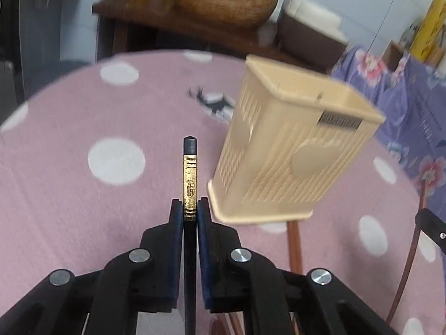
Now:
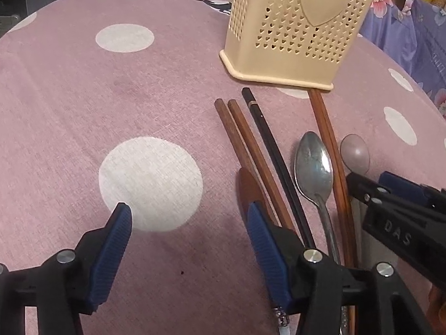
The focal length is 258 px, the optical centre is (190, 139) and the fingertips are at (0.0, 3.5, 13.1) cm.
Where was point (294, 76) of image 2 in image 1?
[275, 213]
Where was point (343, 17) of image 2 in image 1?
[332, 168]
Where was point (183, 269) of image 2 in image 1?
out of view
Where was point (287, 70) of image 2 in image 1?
[269, 211]
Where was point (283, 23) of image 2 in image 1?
[270, 181]
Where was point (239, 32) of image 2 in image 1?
[228, 184]
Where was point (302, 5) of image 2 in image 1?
[292, 166]
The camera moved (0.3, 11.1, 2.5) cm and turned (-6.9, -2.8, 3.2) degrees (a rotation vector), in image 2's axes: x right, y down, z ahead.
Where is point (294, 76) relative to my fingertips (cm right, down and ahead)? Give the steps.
Match in image 1: (275, 213)
Lens distortion: too large to triangulate
Depth by eye ≈ 24.9 cm
Right of the camera ≈ 10.9 cm
Down from the camera ≈ -6.6 cm
From the fingertips = (right, down, depth) − fingertips = (10.9, -6.6, 24.9) − (0.0, 3.5, 13.1) = (10.9, -10.1, 11.8) cm
Would closing now pinch that exact spot? no
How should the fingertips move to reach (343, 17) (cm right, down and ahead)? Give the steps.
Match in image 1: (332, 168)
Lens distortion: too large to triangulate
Depth by eye ≈ 19.6 cm
Right of the camera ≈ 14.8 cm
Down from the camera ≈ -11.8 cm
From the fingertips = (right, down, depth) − fingertips = (14.8, -11.8, 19.6) − (0.0, 3.5, 13.1) = (14.8, -15.3, 6.5) cm
Would closing now pinch that exact spot? no
